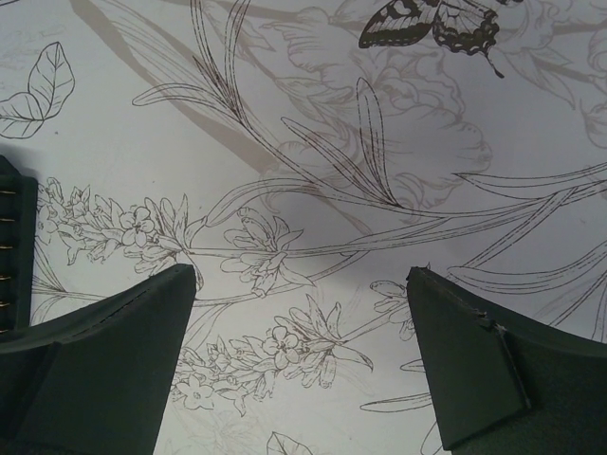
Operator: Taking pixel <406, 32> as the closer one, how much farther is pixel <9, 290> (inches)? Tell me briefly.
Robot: Taking pixel <406, 32> as the reference, pixel <9, 290> is farther away by 1.4 in.
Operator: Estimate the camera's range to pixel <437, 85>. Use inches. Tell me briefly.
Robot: Pixel <437, 85> is at a depth of 6.7 in.
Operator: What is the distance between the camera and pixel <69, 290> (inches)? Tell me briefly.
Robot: The estimated depth of pixel <69, 290> from the camera is 8.3 in.
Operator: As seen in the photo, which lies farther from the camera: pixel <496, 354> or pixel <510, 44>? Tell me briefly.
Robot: Between pixel <510, 44> and pixel <496, 354>, the one that lies farther from the camera is pixel <510, 44>.
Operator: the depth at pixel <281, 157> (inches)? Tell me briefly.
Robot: Pixel <281, 157> appears at a camera distance of 7.3 in.
